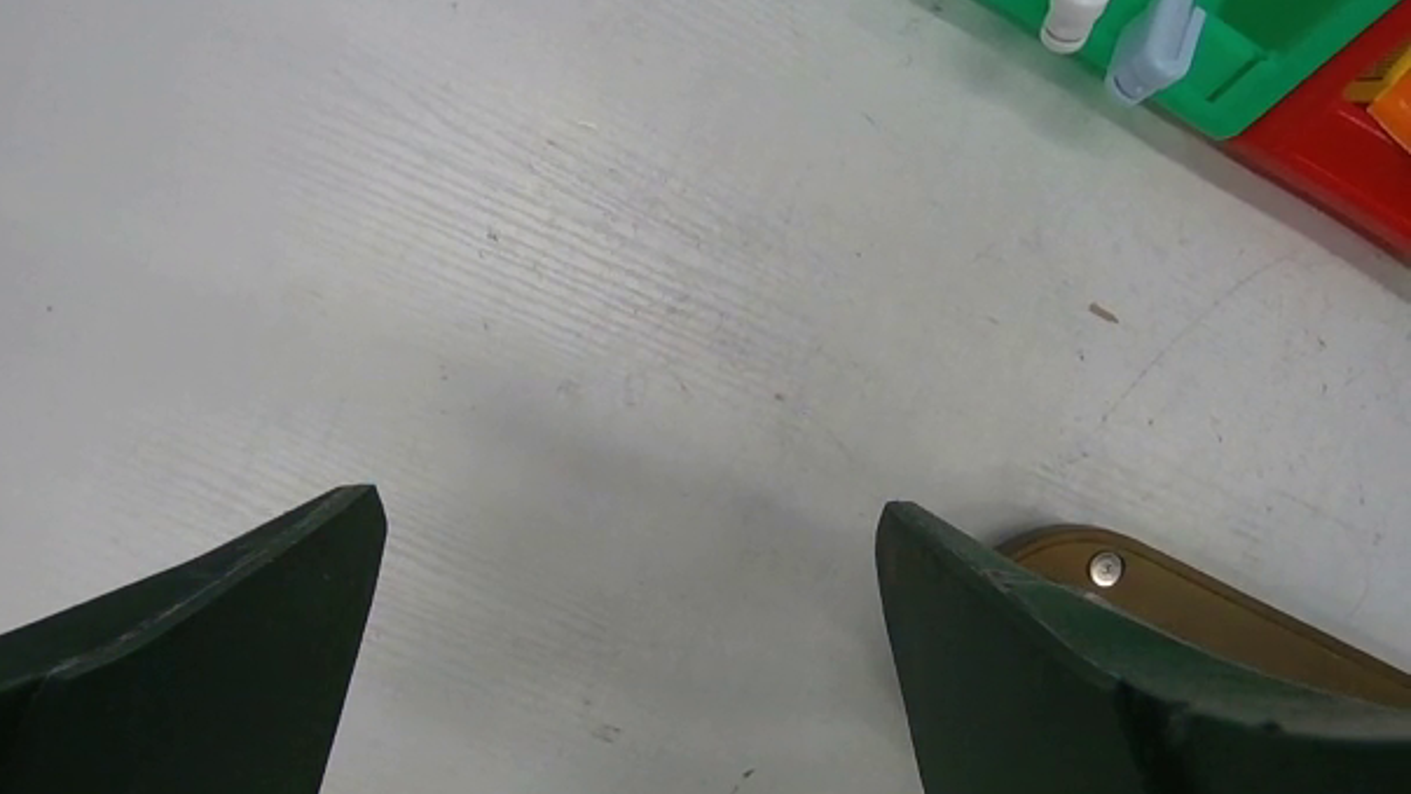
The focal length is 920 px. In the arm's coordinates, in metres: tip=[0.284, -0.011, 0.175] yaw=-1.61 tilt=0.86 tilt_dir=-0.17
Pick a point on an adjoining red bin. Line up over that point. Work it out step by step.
Adjoining red bin: at (1320, 141)
Spot straight below the gripper: (576, 441)
Gap right in the picture: about 0.236 m
Gap up in the picture: about 0.100 m
Picture right, in the arm's axes = (cos(yaw), sin(yaw)) = (cos(-1.61), sin(-1.61)) = (-0.039, -0.999)
Picture up, in the arm's axes = (-sin(yaw), cos(yaw)) = (0.999, -0.039)
Move = gap right * picture right + gap up * picture up = 0.236 * (-0.039, -0.999) + 0.100 * (0.999, -0.039) = (0.091, -0.240) m
Goal = tip + move = (0.284, -0.011) + (0.091, -0.240) = (0.375, -0.251) m
Length of the move = sqrt(0.091^2 + (-0.240)^2) = 0.257 m
Lined up already (within 0.02 m)? 0.257 >= 0.02, so no
